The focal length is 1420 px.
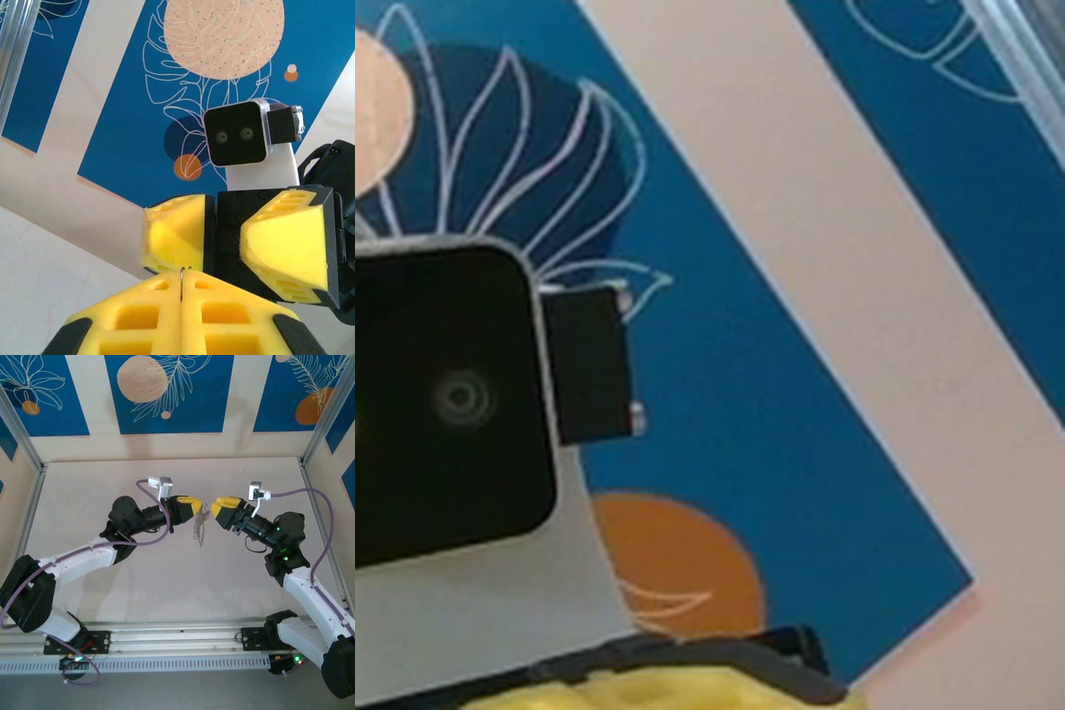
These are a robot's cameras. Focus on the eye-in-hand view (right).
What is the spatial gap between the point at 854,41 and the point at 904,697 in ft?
1.321

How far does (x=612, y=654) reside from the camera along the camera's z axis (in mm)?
192

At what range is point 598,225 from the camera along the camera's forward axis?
2.748 ft

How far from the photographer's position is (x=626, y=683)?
0.178m

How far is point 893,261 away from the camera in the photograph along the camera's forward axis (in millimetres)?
878

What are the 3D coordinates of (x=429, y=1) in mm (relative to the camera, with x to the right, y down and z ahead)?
(-149, -190, 830)

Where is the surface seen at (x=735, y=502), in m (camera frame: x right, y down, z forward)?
(0.016, 0.087, 0.838)

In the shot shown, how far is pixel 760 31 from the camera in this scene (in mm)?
873

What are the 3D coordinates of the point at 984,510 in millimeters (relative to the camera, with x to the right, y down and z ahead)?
(172, 97, 875)

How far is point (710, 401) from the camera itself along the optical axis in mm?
841

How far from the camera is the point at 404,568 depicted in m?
0.204

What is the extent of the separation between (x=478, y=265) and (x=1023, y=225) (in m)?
0.738

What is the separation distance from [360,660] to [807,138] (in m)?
0.701

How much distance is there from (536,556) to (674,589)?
0.623m

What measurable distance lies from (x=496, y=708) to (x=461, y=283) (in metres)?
0.060

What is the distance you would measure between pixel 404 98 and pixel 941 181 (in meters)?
0.316

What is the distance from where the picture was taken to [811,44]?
0.880m

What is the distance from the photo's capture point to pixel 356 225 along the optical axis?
80.7cm
